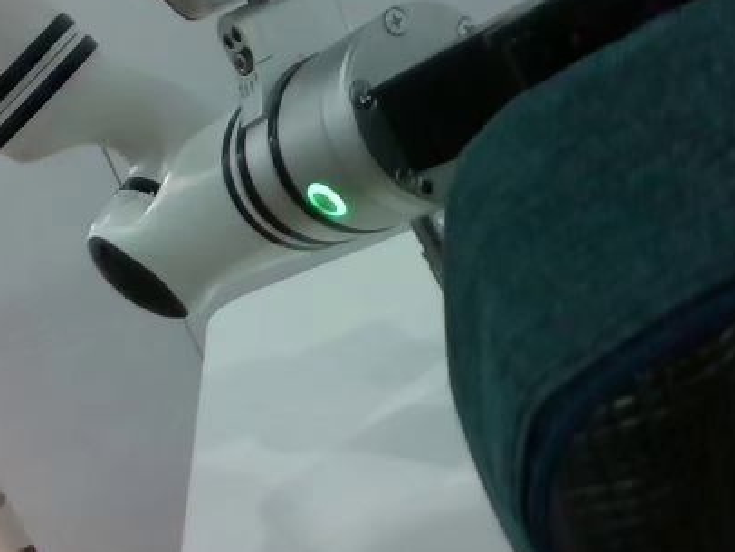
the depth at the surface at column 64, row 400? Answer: 1.618 m
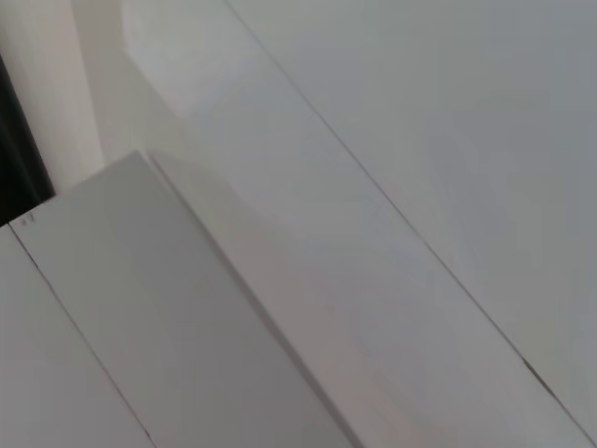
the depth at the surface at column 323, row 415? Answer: 1.313 m
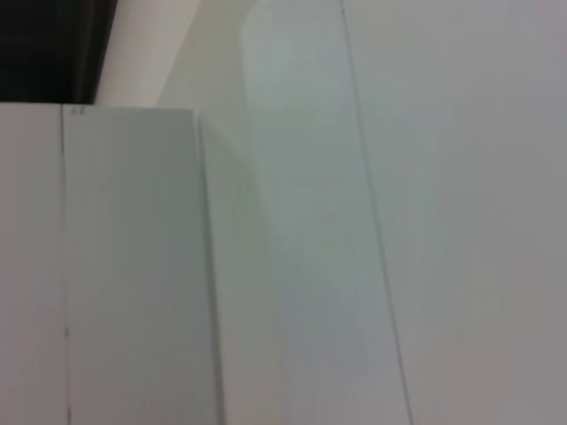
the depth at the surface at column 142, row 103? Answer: 2.029 m
